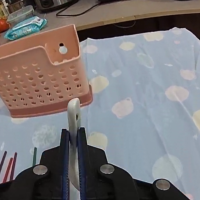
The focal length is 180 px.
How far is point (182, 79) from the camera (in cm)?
32.2
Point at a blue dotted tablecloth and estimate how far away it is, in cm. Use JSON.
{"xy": [159, 127], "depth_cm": 26.3}
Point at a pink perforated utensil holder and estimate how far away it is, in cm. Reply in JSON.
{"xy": [40, 81], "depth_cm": 31.5}
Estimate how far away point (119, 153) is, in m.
0.254
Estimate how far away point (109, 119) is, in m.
0.308
